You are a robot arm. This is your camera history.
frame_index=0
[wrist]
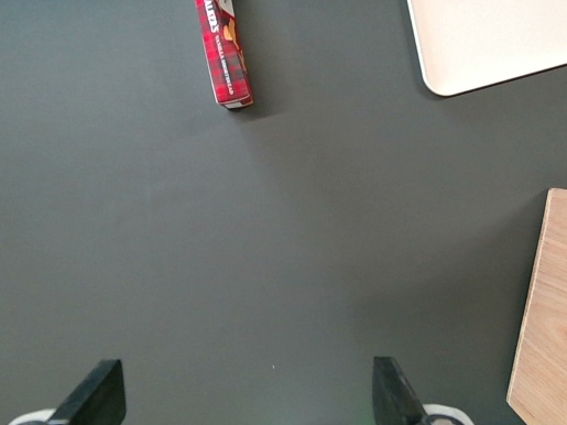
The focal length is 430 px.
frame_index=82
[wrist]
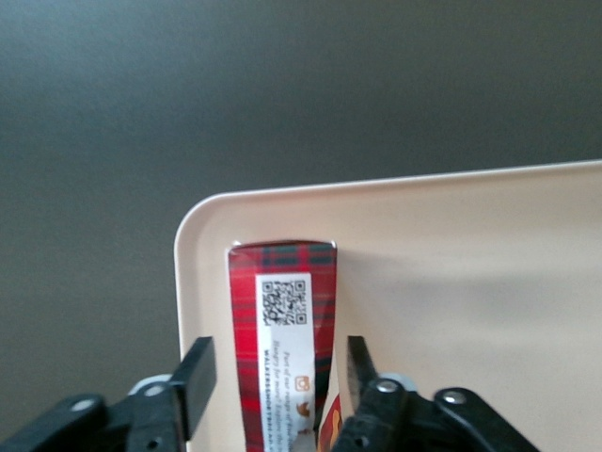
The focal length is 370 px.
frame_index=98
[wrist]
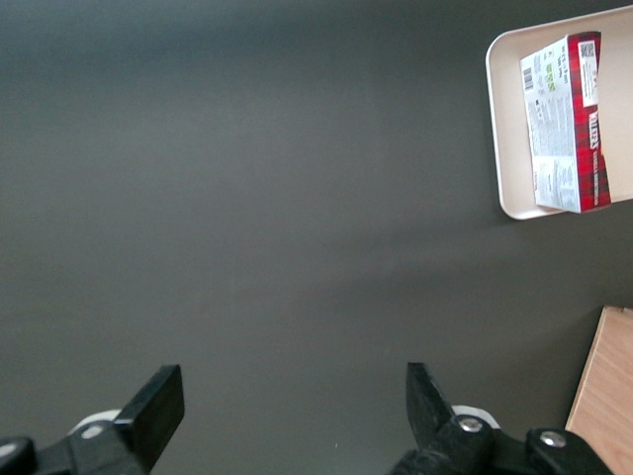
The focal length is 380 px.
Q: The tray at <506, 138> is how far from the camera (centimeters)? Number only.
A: 56.1
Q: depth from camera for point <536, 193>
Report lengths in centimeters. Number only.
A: 57.9
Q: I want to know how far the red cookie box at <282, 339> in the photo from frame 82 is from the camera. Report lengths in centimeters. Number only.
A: 12.8
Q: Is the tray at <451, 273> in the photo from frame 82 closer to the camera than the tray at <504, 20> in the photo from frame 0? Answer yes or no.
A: yes
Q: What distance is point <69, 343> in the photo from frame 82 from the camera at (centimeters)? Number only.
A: 23.6
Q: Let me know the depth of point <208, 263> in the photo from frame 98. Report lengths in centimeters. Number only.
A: 60.1
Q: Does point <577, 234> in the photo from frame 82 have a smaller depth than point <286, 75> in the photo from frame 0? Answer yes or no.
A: yes
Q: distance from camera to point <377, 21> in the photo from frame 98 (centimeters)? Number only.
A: 52.8
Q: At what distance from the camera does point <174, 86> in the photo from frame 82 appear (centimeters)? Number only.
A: 24.4
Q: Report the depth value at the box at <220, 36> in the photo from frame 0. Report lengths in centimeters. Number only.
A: 52.9
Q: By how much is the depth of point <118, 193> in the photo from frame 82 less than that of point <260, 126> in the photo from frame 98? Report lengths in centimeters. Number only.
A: 31.7
